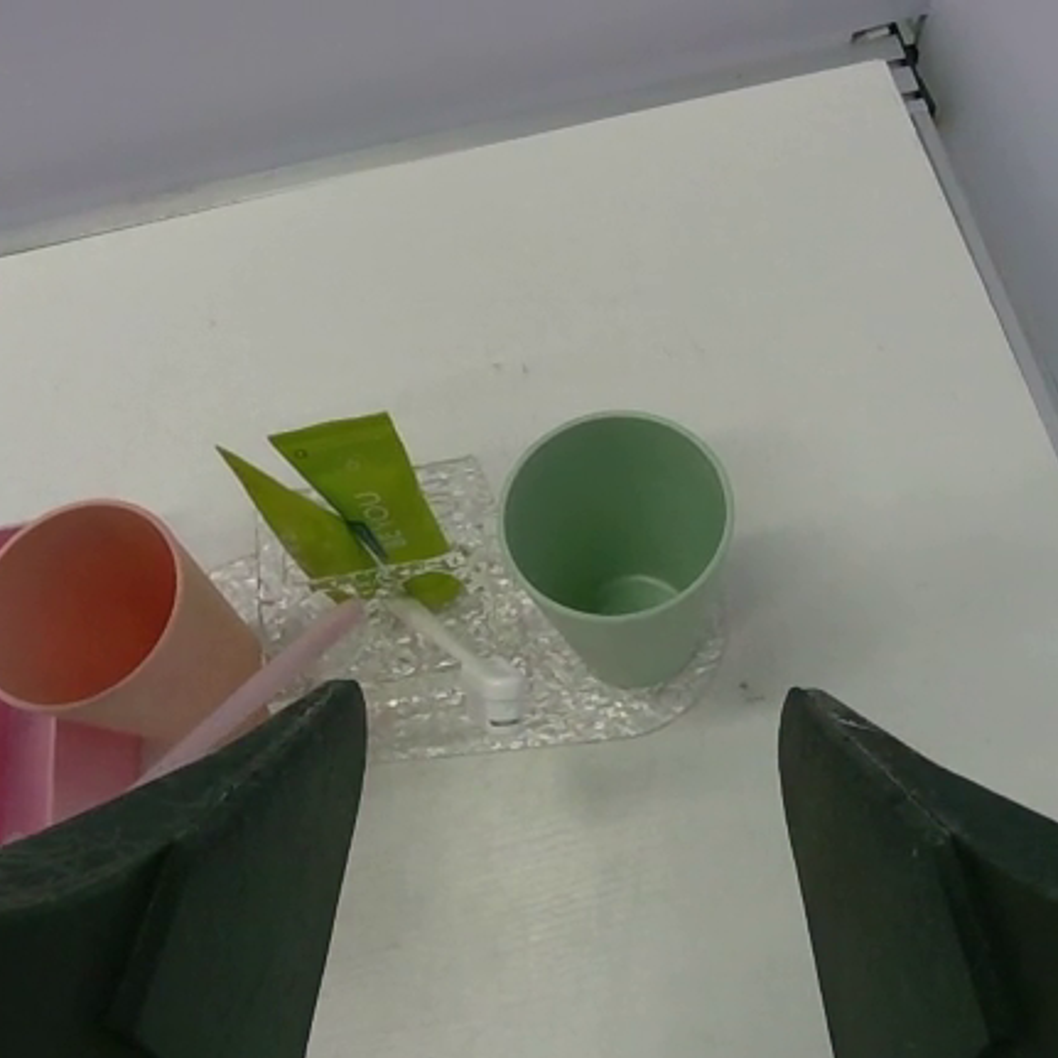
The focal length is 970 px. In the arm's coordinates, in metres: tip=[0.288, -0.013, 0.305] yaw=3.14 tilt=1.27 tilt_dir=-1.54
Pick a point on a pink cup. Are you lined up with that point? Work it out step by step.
Pink cup: pixel (82, 622)
Where the gripper would land, going straight down: (656, 895)
Error right in the picture ≈ -0.244 m
Error up in the picture ≈ 0.108 m
Picture right, in the arm's axes = (cos(yaw), sin(yaw)) = (cos(3.14), sin(3.14)) = (-1.000, 0.002)
Picture up, in the arm's axes = (-sin(yaw), cos(yaw)) = (-0.002, -1.000)
Move = error right × picture right + error up × picture up = -0.244 × (-1.000, 0.002) + 0.108 × (-0.002, -1.000) = (0.244, -0.108) m
New position = tip + move = (0.288, -0.013) + (0.244, -0.108) = (0.532, -0.121) m
Length of the move = √(0.244² + (-0.108)²) = 0.267 m
Lined up (within 0.02 m)? 0.267 ≥ 0.02, so no
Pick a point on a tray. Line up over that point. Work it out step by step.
Tray: pixel (617, 705)
Where the gripper would land, going straight down: (656, 895)
Error right in the picture ≈ -0.016 m
Error up in the picture ≈ 0.087 m
Picture right, in the arm's axes = (cos(yaw), sin(yaw)) = (cos(3.14), sin(3.14)) = (-1.000, 0.002)
Picture up, in the arm's axes = (-sin(yaw), cos(yaw)) = (-0.002, -1.000)
Move = error right × picture right + error up × picture up = -0.016 × (-1.000, 0.002) + 0.087 × (-0.002, -1.000) = (0.016, -0.087) m
New position = tip + move = (0.288, -0.013) + (0.016, -0.087) = (0.304, -0.100) m
Length of the move = √(0.016² + (-0.087)²) = 0.088 m
Lined up already (within 0.02 m)? 0.088 ≥ 0.02, so no
